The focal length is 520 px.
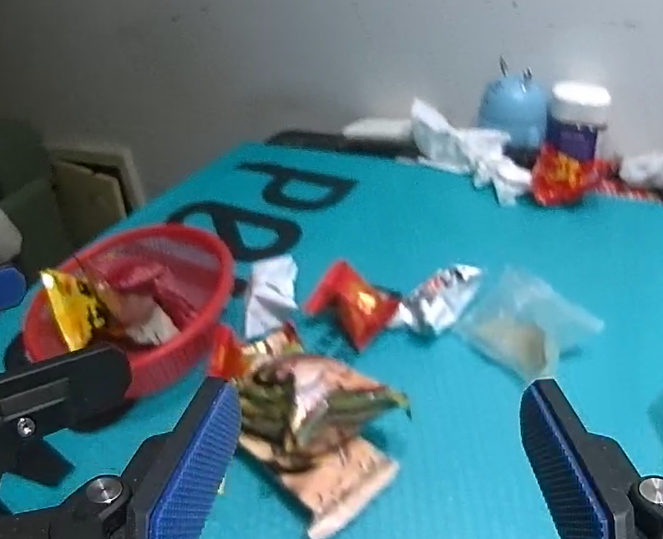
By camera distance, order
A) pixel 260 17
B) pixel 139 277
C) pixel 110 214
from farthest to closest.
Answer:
1. pixel 110 214
2. pixel 260 17
3. pixel 139 277

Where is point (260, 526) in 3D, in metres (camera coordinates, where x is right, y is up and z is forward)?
(-0.044, -0.148, 0.271)

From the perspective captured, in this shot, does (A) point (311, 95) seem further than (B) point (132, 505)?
Yes

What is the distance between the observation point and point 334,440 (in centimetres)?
27.6

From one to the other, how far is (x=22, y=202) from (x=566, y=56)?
115.2cm

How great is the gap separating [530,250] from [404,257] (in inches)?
4.56

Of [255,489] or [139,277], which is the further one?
[139,277]

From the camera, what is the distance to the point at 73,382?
0.123 meters

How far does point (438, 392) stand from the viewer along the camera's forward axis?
1.097 feet

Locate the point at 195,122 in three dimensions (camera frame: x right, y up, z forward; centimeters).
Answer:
(-24.9, 26.2, 88.5)

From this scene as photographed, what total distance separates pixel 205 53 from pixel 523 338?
69.6cm

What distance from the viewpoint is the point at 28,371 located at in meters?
0.112

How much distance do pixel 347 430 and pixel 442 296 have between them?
14.2 cm

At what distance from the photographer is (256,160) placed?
0.664 metres

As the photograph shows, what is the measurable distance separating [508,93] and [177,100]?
60.8 cm

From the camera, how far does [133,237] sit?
1.446 feet

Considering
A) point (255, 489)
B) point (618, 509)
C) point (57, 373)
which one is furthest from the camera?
point (255, 489)

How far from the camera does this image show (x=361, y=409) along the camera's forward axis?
265mm

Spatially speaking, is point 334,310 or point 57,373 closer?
point 57,373

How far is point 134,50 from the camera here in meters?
0.861

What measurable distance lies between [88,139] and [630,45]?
1109 mm

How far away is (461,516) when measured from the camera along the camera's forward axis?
0.258 m

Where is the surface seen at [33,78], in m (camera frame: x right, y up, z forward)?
(-0.771, 0.472, 1.089)
